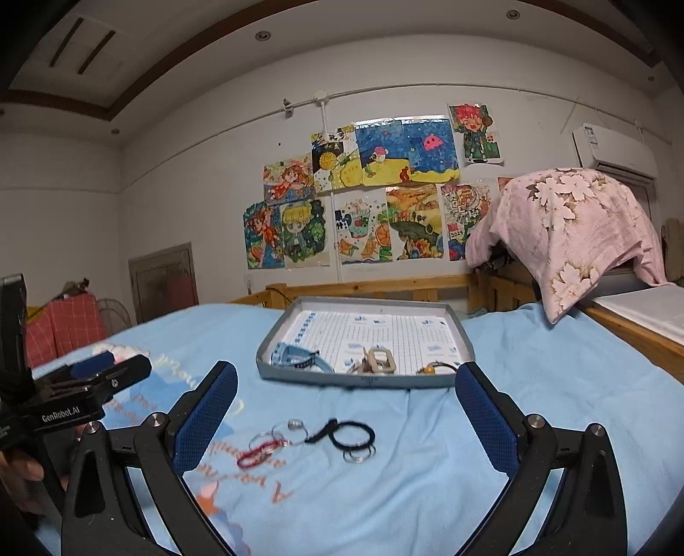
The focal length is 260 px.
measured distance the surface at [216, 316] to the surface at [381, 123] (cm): 122.3
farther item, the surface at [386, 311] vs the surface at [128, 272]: surface at [128, 272]
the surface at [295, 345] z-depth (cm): 43.5
